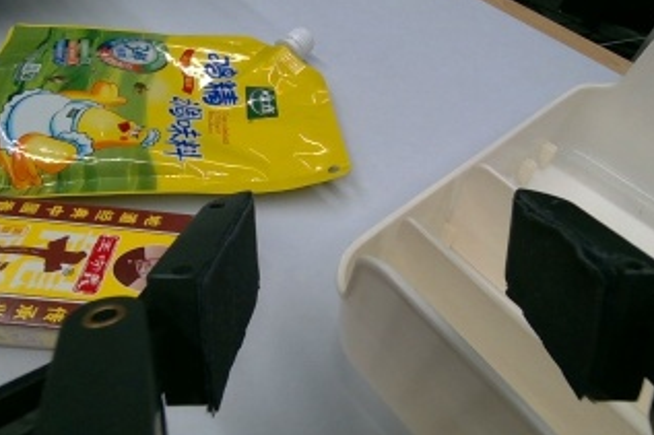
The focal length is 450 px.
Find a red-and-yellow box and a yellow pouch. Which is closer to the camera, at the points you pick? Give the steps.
Red-and-yellow box: pixel (31, 260), depth ≈ 18.2 cm
Yellow pouch: pixel (149, 114), depth ≈ 26.0 cm
Compare the depths: 18.2 < 26.0
Answer: red-and-yellow box
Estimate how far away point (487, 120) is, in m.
0.319
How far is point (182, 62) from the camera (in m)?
0.296
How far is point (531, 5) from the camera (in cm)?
200.6
